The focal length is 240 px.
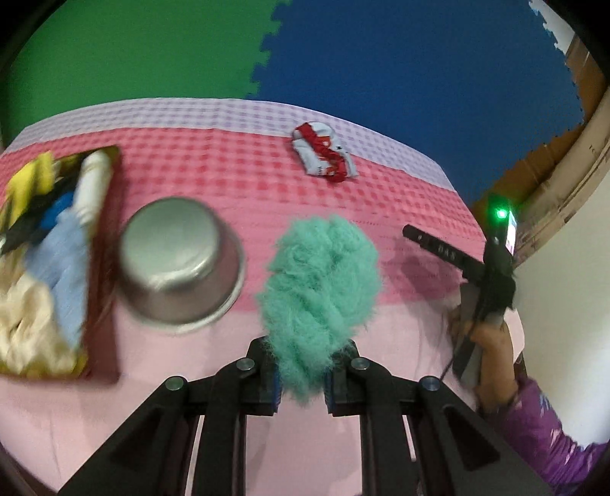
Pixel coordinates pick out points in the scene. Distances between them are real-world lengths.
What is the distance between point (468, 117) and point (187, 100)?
0.737m

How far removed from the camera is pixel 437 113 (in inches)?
18.35

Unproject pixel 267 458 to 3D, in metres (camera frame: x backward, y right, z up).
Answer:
(-0.129, -0.028, -0.150)

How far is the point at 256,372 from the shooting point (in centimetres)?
7.7

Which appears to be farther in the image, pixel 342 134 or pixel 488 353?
pixel 342 134

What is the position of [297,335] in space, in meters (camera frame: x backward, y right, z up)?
(-0.088, -0.002, -0.030)

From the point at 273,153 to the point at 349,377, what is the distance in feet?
1.067

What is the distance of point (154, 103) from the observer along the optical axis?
312mm

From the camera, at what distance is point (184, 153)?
26.8cm

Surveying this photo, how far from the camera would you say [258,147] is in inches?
12.69

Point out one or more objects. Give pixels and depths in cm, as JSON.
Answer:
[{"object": "upturned steel bowl", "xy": [179, 263], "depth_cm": 14.8}, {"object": "fluffy teal scrunchie", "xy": [320, 282], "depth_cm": 9.8}, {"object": "dark red tray", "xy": [103, 305], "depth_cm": 12.4}]

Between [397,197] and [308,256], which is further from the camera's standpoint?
[397,197]

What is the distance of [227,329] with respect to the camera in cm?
17.7

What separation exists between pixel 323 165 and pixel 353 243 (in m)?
0.242

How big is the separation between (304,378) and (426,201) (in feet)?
1.400

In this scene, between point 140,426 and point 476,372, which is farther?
point 476,372

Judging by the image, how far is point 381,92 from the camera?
0.424 metres

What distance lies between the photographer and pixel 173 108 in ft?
1.047
